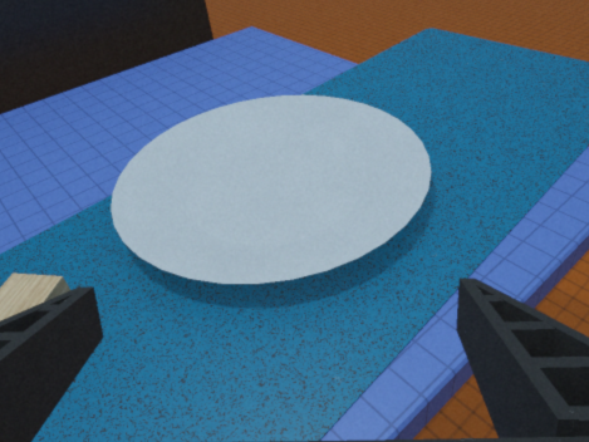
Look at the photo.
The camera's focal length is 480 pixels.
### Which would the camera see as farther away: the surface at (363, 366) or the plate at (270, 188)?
the plate at (270, 188)

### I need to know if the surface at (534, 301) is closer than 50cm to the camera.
yes

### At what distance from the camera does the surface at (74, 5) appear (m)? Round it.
0.71m

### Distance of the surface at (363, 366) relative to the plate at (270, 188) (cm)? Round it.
18cm

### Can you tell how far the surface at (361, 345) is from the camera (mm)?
284mm

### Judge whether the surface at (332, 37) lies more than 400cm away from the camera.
no

